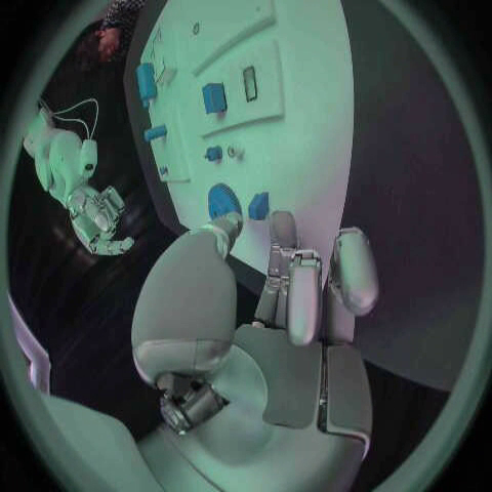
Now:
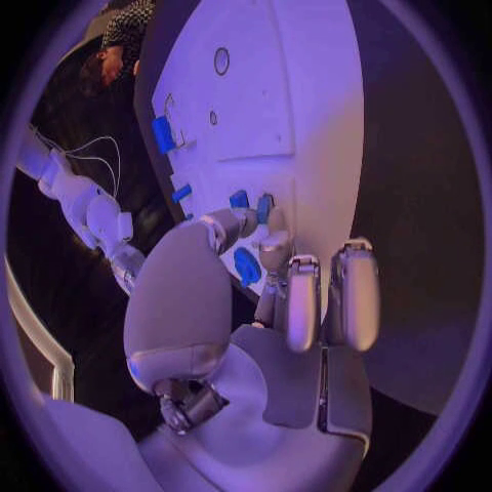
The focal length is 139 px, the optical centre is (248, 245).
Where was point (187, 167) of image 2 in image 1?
[165, 109]
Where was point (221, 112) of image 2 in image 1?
[205, 20]
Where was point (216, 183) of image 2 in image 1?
[192, 103]
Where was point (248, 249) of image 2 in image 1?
[225, 182]
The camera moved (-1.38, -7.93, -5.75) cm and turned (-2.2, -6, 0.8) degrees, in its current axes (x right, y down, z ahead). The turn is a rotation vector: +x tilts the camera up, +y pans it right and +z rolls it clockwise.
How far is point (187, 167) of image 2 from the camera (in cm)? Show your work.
Same point in image 1: (165, 109)
Lens distortion: too large to triangulate
Estimated depth ≈ 24.2 cm
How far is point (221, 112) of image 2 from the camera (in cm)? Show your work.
Same point in image 1: (205, 20)
Lens distortion: too large to triangulate
Estimated depth ≈ 11.7 cm
